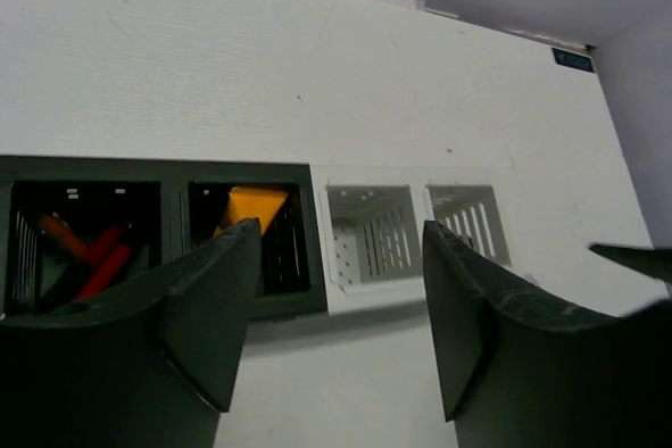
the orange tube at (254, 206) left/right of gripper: left
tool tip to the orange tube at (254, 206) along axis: 101 millimeters
